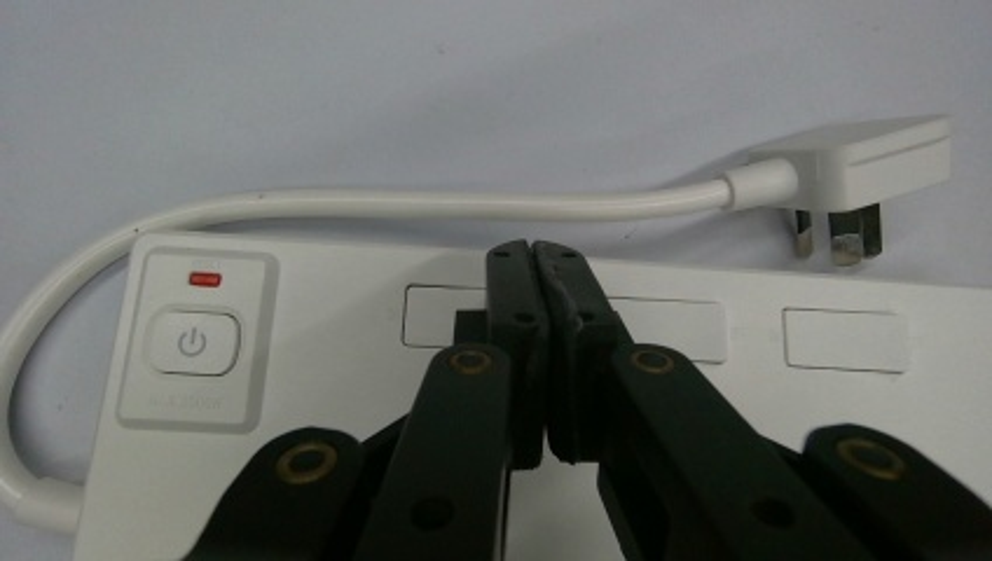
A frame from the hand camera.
If objects in the photo were listed from top to bottom, which of the plug or the power strip would come earlier?
=> the plug
Measuring in pixels up from the bottom edge of the photo, is the plug at a lesser height than the power button at pixel [195, 340]?
=> no
Which side of the power strip needs a block so the plug can't slide sideways into it, left or right, from the camera's view?
=> right
If I drag the power strip straight toward the plug, which way does it move in the image, left or right?
=> right
